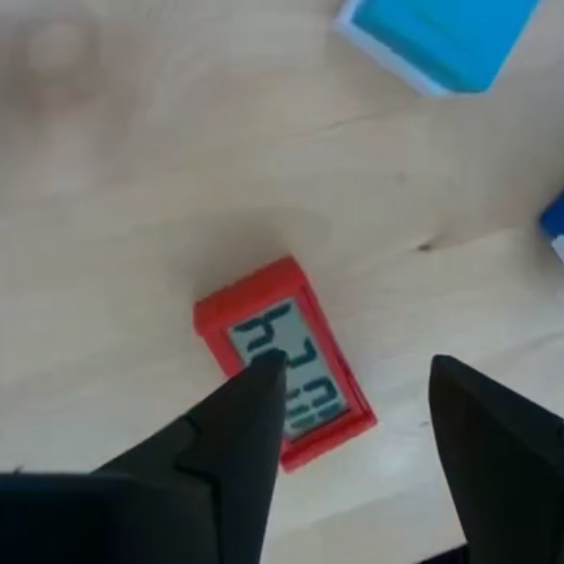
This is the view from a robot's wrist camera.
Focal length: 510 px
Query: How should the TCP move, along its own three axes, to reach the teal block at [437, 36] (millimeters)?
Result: right by 19, up by 70, forward by 32
